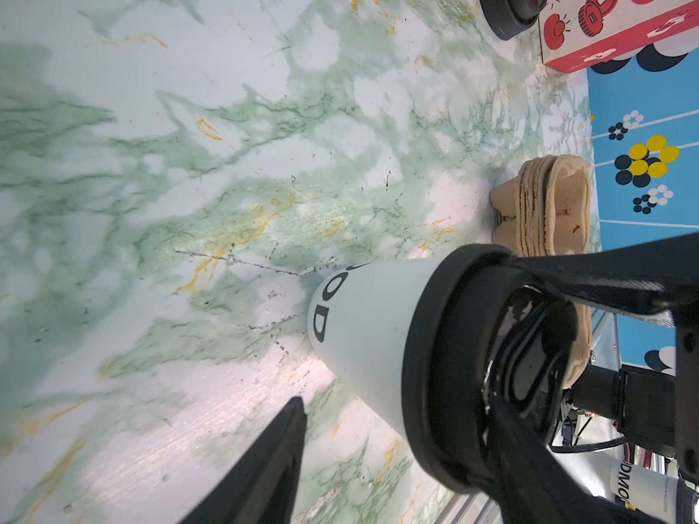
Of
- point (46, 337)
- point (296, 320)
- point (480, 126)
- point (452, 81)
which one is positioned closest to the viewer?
point (46, 337)

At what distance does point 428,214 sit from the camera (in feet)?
0.809

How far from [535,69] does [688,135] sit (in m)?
0.367

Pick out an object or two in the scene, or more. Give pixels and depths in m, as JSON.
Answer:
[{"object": "worktop", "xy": [229, 399], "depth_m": 0.167}]

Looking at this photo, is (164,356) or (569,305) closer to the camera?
(569,305)

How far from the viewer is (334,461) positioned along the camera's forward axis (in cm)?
20.3

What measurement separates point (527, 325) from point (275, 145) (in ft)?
0.506

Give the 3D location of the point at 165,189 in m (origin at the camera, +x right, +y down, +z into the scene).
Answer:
(-0.083, -0.032, 0.147)

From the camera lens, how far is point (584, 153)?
47.7 cm

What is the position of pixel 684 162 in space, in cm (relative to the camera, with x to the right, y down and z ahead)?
(62.0, -17.0, 45.2)

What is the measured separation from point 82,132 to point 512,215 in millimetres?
310

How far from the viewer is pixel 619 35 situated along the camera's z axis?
31.4cm

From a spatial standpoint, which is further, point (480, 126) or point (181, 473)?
point (480, 126)

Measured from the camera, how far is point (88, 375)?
137mm

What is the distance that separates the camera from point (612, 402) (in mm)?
358

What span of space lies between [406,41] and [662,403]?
1.563ft

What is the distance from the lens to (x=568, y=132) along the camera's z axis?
1.422 ft

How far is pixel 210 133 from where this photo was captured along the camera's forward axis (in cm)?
15.5
